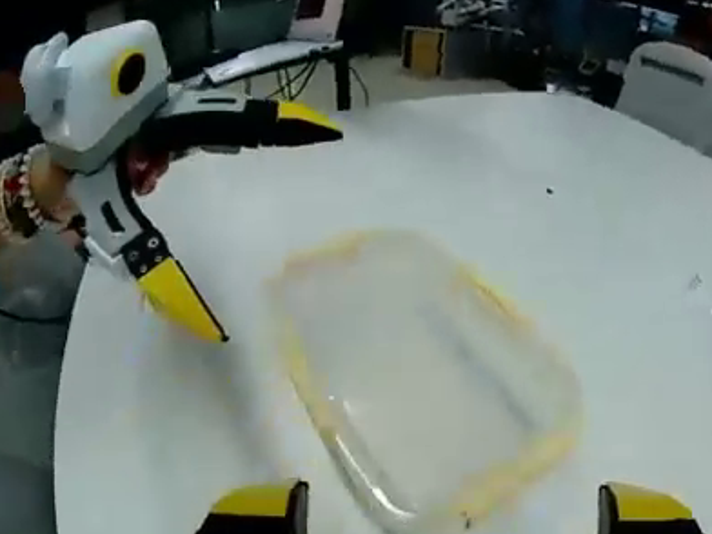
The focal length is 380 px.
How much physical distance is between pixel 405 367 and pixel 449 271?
0.359ft

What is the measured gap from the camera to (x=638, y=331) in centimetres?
24.3

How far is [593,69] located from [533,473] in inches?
200.49

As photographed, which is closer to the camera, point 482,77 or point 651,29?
point 651,29

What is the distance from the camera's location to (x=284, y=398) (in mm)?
244

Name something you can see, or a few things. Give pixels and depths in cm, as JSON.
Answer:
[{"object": "container", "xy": [422, 367], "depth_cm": 25.0}]

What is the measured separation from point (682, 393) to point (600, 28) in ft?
16.671

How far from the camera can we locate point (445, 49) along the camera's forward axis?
4.381m

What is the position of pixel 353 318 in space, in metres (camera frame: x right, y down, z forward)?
(-0.002, 0.039, 0.295)

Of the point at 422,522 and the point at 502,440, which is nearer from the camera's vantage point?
the point at 422,522

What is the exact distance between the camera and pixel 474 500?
0.562 feet

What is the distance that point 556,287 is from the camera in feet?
0.965

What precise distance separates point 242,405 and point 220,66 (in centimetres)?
81.3

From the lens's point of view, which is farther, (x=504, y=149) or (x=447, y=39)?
(x=447, y=39)

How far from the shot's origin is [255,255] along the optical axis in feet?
1.257

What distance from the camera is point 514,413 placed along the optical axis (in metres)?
0.210

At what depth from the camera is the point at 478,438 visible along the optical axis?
0.661 feet

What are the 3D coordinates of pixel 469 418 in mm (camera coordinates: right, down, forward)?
(67, 92, 213)
